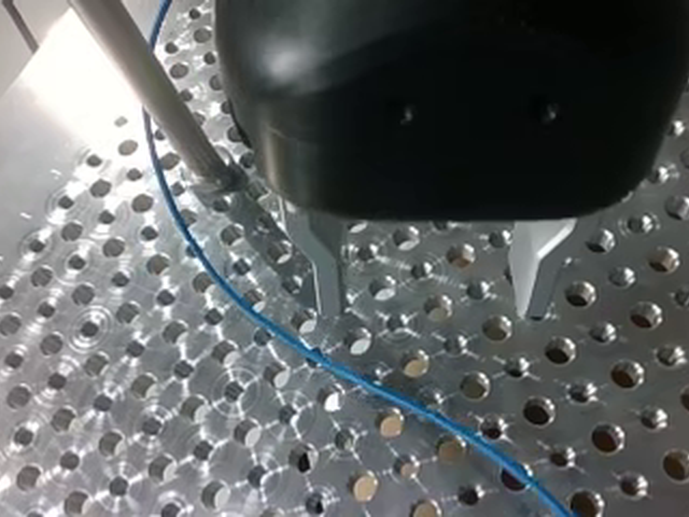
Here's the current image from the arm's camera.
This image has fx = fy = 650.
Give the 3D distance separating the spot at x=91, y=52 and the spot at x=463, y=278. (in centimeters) 19.5
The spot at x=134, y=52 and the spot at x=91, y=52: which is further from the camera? spot at x=91, y=52
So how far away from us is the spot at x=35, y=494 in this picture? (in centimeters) 21.2
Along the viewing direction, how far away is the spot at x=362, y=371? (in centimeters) 20.7
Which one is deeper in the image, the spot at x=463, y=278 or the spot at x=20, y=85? spot at x=20, y=85
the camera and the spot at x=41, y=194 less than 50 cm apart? yes
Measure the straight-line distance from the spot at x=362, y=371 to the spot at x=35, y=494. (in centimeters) 11.1
